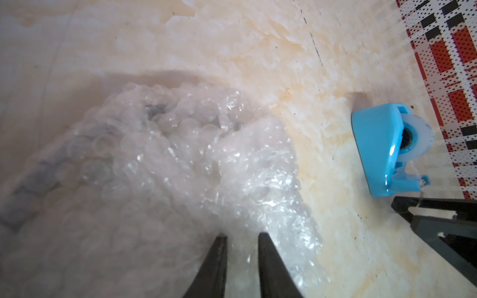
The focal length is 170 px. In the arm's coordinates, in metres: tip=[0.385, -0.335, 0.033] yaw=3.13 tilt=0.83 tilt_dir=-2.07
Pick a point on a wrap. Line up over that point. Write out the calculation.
Wrap: pixel (168, 159)
Where the gripper would land: (239, 241)
Error right in the picture ≈ -0.041 m
Error up in the picture ≈ 0.041 m
Picture right, in the arm's axes = (cos(yaw), sin(yaw)) = (cos(3.13), sin(3.13)) = (-1.000, 0.012)
Picture up, in the arm's axes = (-sin(yaw), cos(yaw)) = (-0.012, -1.000)
Move = error right · picture right + error up · picture up = -0.041 · (-1.000, 0.012) + 0.041 · (-0.012, -1.000) = (0.041, -0.041) m
Goal = tip + move = (0.385, -0.335) + (0.041, -0.041) = (0.426, -0.376) m
Distance to move = √(0.041² + (-0.041)²) = 0.058 m
Lined up before moving (within 0.02 m)? 0.058 ≥ 0.02, so no
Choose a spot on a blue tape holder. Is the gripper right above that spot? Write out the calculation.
Blue tape holder: pixel (374, 154)
Where the gripper would land: (239, 241)
Error right in the picture ≈ 0.178 m
Error up in the picture ≈ 0.064 m
Picture right, in the arm's axes = (cos(yaw), sin(yaw)) = (cos(3.13), sin(3.13)) = (-1.000, 0.012)
Picture up, in the arm's axes = (-sin(yaw), cos(yaw)) = (-0.012, -1.000)
Move = error right · picture right + error up · picture up = 0.178 · (-1.000, 0.012) + 0.064 · (-0.012, -1.000) = (-0.179, -0.062) m
Goal = tip + move = (0.385, -0.335) + (-0.179, -0.062) = (0.206, -0.397) m
Distance to move = √((-0.179)² + (-0.062)²) = 0.189 m
Lined up (within 0.02 m)? 0.189 ≥ 0.02, so no
